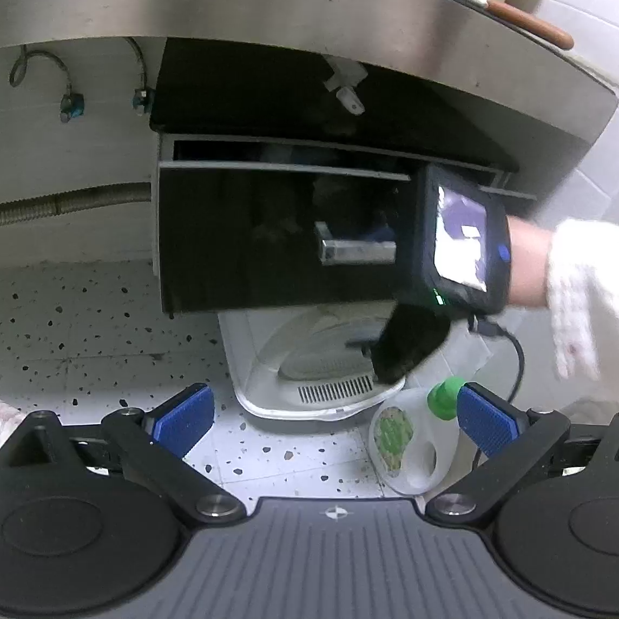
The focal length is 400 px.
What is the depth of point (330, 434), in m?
0.779
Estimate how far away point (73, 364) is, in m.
0.756
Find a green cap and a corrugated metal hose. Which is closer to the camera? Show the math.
Green cap: at (446, 396), depth ≈ 60.5 cm
Corrugated metal hose: at (13, 208), depth ≈ 50.4 cm
Compare the depths: 50.4 < 60.5
Closer to the camera: corrugated metal hose
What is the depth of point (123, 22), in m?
0.173
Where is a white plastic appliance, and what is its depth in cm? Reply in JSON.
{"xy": [315, 370], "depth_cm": 70.2}
